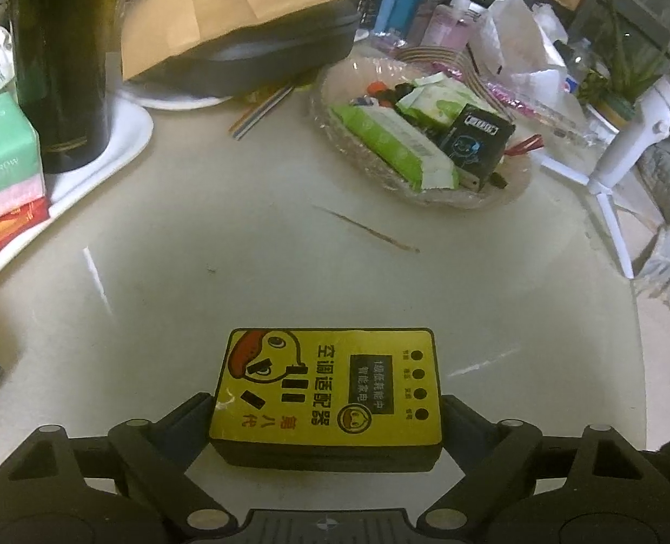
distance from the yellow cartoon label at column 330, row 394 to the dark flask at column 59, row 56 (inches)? about 9.5 inches
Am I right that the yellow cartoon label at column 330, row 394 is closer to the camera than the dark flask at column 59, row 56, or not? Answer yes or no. yes
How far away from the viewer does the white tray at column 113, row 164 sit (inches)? about 8.7 inches
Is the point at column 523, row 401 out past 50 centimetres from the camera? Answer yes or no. no
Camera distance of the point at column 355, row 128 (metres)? about 0.308 metres
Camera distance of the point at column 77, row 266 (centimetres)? about 19.5 centimetres
